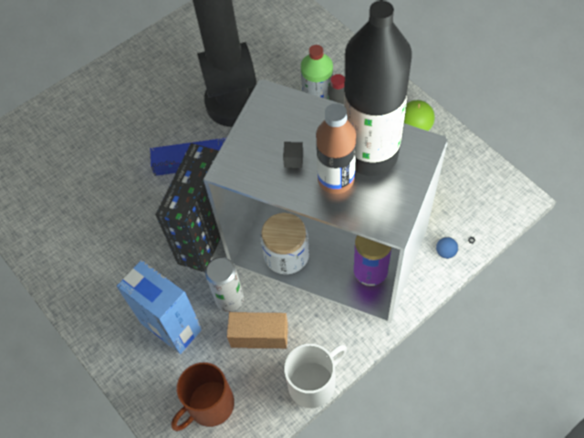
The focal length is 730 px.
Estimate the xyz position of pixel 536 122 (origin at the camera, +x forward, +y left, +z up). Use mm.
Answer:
(2511, -847, 334)

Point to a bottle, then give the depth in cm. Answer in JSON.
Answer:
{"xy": [336, 151], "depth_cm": 102.0}

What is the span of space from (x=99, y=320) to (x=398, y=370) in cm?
102.7

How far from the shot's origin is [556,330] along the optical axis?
215.2cm

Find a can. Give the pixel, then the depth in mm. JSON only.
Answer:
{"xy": [224, 284], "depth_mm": 1262}

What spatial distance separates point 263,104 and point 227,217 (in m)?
0.21

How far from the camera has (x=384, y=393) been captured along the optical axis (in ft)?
6.86

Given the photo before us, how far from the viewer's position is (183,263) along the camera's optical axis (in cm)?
140.9

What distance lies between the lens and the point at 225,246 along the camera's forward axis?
1352mm

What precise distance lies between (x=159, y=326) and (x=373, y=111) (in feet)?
1.74

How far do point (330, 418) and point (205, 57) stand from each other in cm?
110.7

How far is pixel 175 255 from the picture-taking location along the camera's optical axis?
4.560 ft

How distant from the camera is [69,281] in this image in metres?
1.42

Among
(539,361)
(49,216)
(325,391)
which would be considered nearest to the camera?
(325,391)

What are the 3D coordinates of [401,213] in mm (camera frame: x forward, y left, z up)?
(1101, -165, 8)

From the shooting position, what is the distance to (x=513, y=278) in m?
2.24

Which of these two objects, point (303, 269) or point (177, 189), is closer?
point (177, 189)

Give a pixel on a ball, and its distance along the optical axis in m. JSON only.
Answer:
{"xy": [447, 247], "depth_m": 1.370}

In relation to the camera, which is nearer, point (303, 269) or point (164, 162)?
point (303, 269)

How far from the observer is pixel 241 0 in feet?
5.75
